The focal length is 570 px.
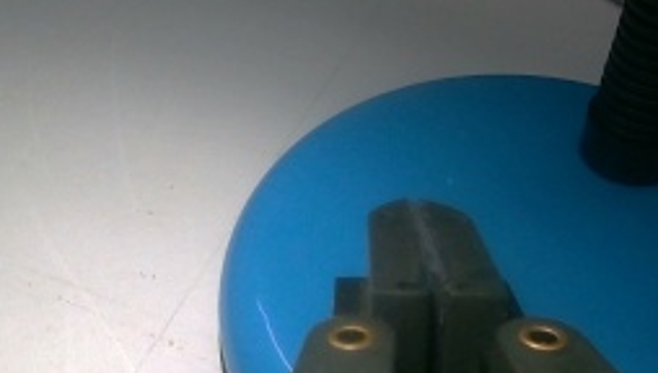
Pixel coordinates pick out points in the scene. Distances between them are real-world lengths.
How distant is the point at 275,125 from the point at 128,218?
5.9 centimetres

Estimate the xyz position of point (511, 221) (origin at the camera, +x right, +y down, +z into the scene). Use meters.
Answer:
(0.042, 0.008, 0.125)

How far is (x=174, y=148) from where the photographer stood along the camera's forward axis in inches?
7.81

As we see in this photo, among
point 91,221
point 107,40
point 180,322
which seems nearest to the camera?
point 180,322

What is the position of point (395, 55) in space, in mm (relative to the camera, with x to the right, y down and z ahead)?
(27, -51, 226)

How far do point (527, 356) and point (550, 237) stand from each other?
0.066 meters

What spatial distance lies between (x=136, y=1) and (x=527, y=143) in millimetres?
210

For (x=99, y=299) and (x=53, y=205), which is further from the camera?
(x=53, y=205)

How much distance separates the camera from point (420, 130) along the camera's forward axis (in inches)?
5.97

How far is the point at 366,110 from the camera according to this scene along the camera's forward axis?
0.162 metres

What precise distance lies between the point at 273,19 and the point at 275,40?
0.018 meters

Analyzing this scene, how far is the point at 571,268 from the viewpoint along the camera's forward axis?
0.115 meters

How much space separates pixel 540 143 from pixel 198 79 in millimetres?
139

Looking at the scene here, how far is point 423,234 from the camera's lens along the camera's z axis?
91mm

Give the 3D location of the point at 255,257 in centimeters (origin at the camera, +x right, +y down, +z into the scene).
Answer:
(-1.7, 1.6, 12.9)

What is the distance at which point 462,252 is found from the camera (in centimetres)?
8.3

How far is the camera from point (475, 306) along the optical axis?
7.1 cm

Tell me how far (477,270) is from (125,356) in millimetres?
101

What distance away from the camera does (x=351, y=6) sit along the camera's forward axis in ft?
0.844

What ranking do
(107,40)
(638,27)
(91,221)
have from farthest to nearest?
(107,40), (91,221), (638,27)

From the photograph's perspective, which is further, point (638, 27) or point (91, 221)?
point (91, 221)

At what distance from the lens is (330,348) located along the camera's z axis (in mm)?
66

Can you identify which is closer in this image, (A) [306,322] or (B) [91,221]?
(A) [306,322]
